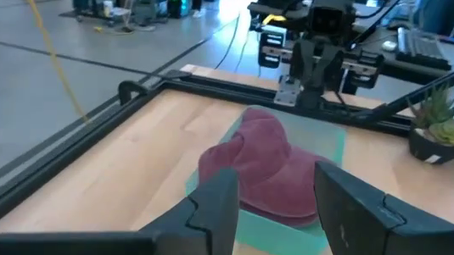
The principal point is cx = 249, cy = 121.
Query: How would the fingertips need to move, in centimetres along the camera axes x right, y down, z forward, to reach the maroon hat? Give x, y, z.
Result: [2.5, 4.2, 26.9]
